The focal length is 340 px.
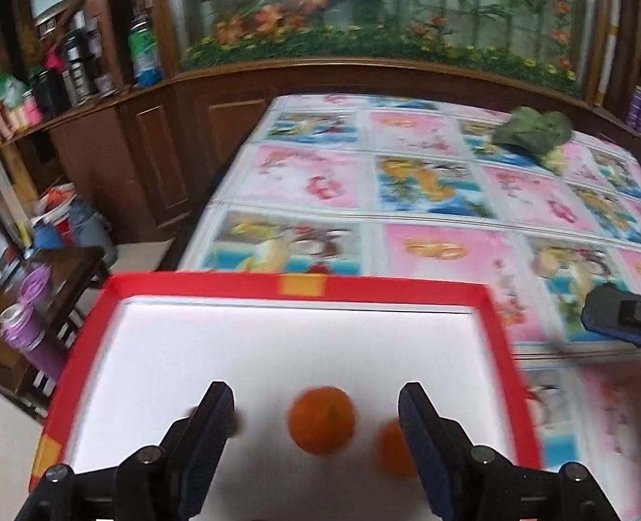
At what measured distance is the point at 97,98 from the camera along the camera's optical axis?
1.090 metres

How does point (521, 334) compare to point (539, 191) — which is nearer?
point (521, 334)

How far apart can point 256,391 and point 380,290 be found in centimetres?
9.8

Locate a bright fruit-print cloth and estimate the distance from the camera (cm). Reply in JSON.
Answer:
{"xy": [430, 187], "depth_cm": 35.3}

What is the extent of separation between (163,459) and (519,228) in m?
0.349

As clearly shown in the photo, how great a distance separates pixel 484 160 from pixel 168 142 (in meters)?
1.268

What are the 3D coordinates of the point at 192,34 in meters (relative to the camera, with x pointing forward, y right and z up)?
(1.064, -0.497, 0.925)

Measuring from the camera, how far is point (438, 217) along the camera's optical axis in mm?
310

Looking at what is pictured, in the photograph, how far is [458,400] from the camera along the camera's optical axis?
173 millimetres

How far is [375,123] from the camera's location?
0.487 meters

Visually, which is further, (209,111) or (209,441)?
(209,111)

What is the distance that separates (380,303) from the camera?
8.52 inches

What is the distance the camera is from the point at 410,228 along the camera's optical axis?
11.73 inches

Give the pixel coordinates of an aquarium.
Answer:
[375,1]

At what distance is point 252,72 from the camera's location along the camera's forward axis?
110.4cm

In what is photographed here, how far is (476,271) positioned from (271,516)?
0.231 metres

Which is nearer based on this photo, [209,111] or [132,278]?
[132,278]

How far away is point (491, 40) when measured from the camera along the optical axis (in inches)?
40.33

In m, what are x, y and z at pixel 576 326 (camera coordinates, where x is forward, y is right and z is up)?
(0.213, 0.208, -0.046)

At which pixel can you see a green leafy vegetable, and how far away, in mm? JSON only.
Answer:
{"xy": [534, 135], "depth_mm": 402}
